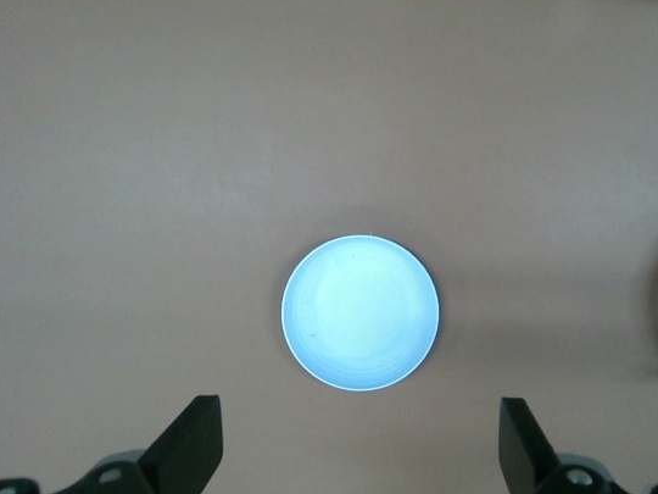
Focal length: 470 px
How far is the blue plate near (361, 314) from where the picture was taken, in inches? 24.0 inches
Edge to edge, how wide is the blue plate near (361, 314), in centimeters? 20.1 centimeters
